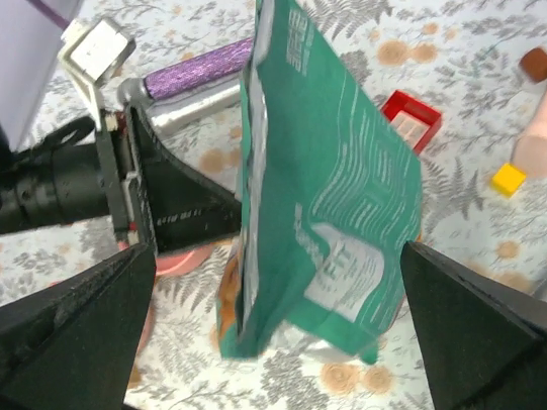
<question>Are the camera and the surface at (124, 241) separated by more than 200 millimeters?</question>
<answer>Yep.</answer>
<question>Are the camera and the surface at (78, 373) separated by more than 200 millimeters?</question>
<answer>Nope.</answer>
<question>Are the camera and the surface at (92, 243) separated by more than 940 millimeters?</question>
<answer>Nope.</answer>
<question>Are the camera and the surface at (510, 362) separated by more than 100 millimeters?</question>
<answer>Nope.</answer>
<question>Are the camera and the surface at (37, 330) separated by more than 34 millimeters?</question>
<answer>Yep.</answer>
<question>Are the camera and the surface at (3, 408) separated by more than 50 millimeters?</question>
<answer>Yep.</answer>
